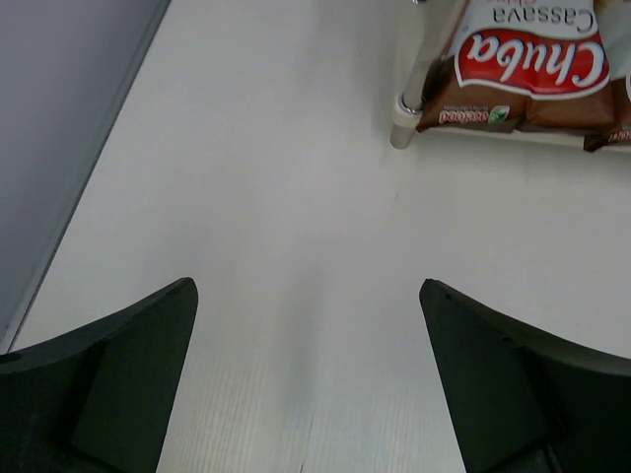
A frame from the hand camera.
What's the depth to pixel (284,244)?
0.395 m

Q: distance between pixel (291,228) and pixel (62,201)?
0.257 m

Is the camera closer to pixel (199,68) than to pixel (311,305)? (yes/no)
No

Tell me the distance from the viewpoint to pixel (291,228).
0.402 m

Please tell me the depth of pixel (229,236) as seen from the camera.
0.397 m

how far away is pixel (284,244) from pixel (199,68)
0.261 m

How far back from the lens is pixel (62,201)?
0.421 m

Report the depth value at pixel (276,110).
0.457 m

